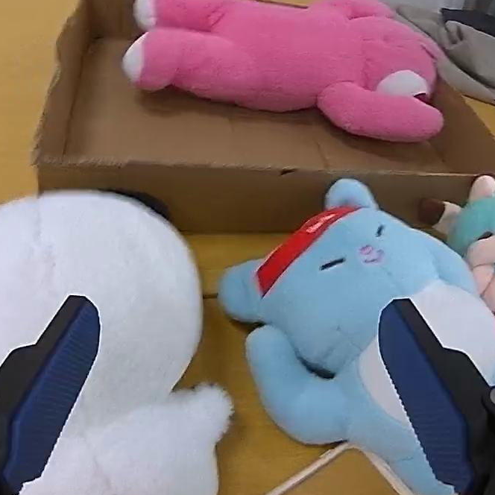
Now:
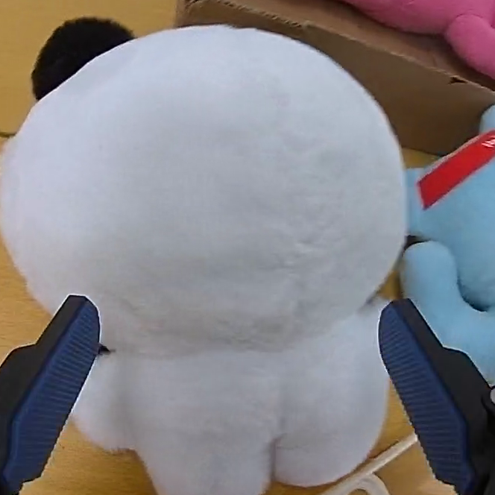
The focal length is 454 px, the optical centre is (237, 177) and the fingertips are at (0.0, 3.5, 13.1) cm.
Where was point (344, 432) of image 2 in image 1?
[173, 494]
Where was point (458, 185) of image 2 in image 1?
[283, 273]
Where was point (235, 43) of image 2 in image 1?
[25, 220]
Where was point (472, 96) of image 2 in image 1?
[311, 179]
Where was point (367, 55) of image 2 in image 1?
[190, 174]
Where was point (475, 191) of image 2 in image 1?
[294, 278]
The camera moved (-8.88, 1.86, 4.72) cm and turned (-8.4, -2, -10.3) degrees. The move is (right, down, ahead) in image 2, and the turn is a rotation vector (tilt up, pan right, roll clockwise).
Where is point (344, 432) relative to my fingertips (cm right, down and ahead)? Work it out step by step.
Match in image 1: (173, 494)
Lens distortion: too large to triangulate
Depth by eye ≈ 14.4 cm
Right of the camera ≈ 3.9 cm
Down from the camera ≈ 9.3 cm
From the fingertips = (right, down, depth) − fingertips = (3.9, 9.3, 14.4) − (0.0, 3.5, 13.1) = (3.9, 5.8, 1.3) cm
Between the fingers? no
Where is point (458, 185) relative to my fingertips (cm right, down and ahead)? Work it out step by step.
Match in image 1: (283, 273)
Lens distortion: too large to triangulate
Depth by eye ≈ 22.2 cm
Right of the camera ≈ 11.8 cm
Down from the camera ≈ 0.4 cm
From the fingertips = (right, down, depth) − fingertips = (11.8, 0.4, 22.2) − (0.0, 3.5, 13.1) = (11.8, -3.1, 9.1) cm
Between the fingers? no
